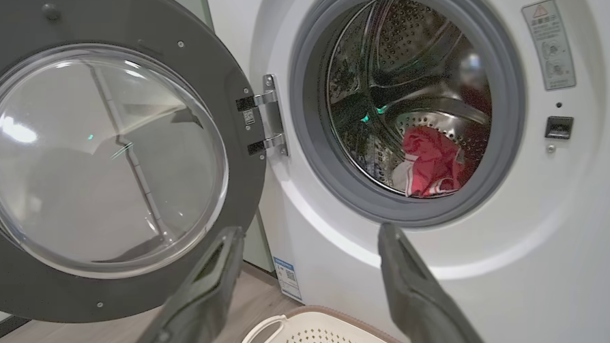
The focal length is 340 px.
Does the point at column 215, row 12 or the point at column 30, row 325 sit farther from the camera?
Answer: The point at column 30, row 325 is the farther one.
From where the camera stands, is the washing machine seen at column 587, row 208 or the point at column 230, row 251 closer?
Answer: The point at column 230, row 251 is closest.
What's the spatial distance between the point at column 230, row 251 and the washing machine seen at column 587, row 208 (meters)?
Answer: 0.38 m or so.
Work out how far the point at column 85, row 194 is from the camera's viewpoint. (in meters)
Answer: 0.42 m, roughly.
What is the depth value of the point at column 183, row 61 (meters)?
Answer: I'd say 0.45 m.
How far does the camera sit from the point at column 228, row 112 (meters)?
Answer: Around 0.51 m.
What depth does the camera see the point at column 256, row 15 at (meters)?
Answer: Estimated at 0.49 m.
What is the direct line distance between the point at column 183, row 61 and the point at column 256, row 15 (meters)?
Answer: Close to 0.13 m.
